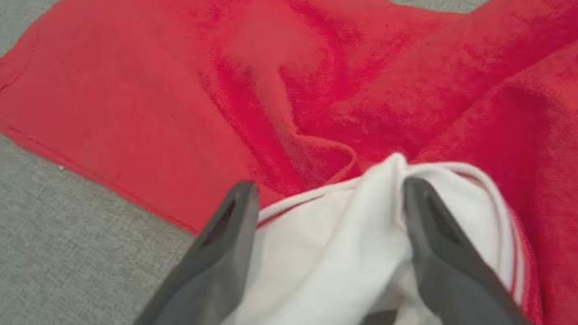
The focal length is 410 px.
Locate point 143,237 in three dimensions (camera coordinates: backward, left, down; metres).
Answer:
(-0.172, 0.059, 0.031)

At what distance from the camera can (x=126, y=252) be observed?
0.172m

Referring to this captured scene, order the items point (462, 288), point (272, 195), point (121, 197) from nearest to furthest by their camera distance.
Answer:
point (462, 288) < point (272, 195) < point (121, 197)

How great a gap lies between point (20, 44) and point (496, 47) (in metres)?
0.228

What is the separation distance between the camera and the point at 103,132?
185 millimetres

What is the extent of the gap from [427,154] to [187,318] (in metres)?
0.086

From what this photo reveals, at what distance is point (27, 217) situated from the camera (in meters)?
0.189

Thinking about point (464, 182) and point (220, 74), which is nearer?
point (464, 182)

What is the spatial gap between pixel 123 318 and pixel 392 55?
0.481 ft

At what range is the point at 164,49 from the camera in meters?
0.189

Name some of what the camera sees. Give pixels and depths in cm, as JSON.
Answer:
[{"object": "white cuff", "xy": [324, 277], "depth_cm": 9.6}]

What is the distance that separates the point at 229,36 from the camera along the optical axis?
0.193 meters

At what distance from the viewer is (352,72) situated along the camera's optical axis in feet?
0.556

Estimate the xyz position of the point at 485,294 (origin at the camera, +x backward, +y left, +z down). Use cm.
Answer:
(-6.9, -3.4, 2.3)

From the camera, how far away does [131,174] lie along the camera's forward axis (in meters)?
0.175

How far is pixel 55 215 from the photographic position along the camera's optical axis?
18.7 cm

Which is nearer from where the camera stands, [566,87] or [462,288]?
[462,288]

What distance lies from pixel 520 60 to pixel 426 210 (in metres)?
0.057
